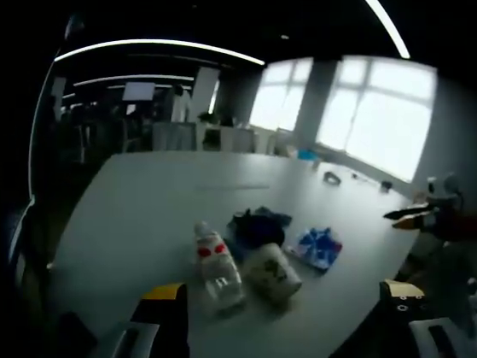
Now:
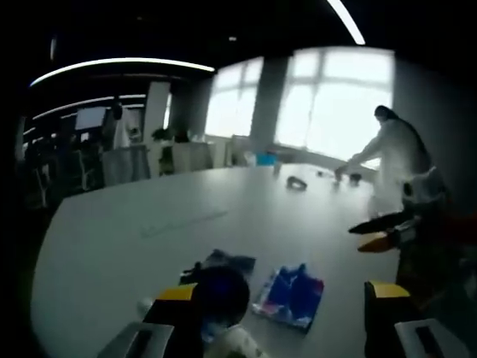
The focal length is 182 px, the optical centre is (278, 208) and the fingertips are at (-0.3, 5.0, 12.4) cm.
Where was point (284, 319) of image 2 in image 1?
[308, 260]
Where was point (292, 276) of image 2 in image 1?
[319, 233]
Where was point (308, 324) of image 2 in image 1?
[326, 268]
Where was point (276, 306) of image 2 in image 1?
[304, 249]
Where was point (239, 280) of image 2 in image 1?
[278, 227]
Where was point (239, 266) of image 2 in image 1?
[279, 219]
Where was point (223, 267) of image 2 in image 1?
[267, 217]
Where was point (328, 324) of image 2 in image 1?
[342, 273]
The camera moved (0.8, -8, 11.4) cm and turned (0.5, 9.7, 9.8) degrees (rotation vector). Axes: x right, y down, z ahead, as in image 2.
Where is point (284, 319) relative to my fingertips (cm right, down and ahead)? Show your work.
Match in image 1: (308, 260)
Lens distortion: too large to triangulate
Depth by eye ≈ 26.0 cm
Right of the camera ≈ 1.0 cm
Down from the camera ≈ 18.3 cm
From the fingertips = (right, down, depth) − fingertips = (1.0, 18.3, 26.0) − (-0.3, 5.0, 12.4) = (1.3, 13.3, 13.6) cm
Would closing now pinch that exact spot? no
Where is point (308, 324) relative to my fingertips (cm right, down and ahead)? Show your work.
Match in image 1: (326, 268)
Lens distortion: too large to triangulate
Depth by eye ≈ 26.2 cm
Right of the camera ≈ 5.1 cm
Down from the camera ≈ 19.7 cm
From the fingertips = (right, down, depth) − fingertips = (5.1, 19.7, 26.2) − (-0.3, 5.0, 12.4) = (5.4, 14.7, 13.8) cm
Would closing now pinch that exact spot? no
